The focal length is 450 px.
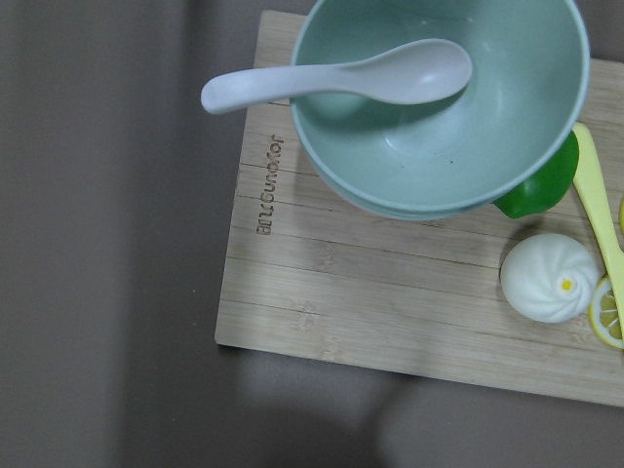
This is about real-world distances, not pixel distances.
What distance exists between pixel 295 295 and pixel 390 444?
134 millimetres

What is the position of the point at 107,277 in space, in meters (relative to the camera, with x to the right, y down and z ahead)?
(-0.155, 0.034, 0.340)

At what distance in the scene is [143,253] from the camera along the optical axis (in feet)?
1.108

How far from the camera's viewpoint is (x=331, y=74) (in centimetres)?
23.4

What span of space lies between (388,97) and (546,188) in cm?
11.4

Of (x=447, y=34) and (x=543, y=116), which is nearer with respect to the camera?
(x=543, y=116)

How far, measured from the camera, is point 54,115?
33.4 cm

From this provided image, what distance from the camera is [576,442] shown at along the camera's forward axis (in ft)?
1.102

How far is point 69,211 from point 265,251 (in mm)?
151

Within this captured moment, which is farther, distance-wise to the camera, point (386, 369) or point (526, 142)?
point (386, 369)

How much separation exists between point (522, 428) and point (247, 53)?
345 mm

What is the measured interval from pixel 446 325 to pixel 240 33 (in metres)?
0.261

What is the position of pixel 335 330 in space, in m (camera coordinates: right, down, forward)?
(0.017, 0.072, 0.333)

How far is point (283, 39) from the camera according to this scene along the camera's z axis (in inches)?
12.53

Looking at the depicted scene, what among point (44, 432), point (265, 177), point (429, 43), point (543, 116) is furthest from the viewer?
point (44, 432)

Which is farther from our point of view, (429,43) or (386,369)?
(386,369)

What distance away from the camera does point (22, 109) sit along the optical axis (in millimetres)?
335

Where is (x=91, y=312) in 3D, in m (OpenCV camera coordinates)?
(-0.168, 0.061, 0.341)

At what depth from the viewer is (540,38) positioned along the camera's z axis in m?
0.229

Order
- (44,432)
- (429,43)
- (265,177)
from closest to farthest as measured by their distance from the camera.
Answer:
(429,43) → (265,177) → (44,432)

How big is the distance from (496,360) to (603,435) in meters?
0.100

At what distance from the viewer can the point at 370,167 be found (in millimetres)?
261

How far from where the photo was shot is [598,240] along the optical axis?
1.044 ft
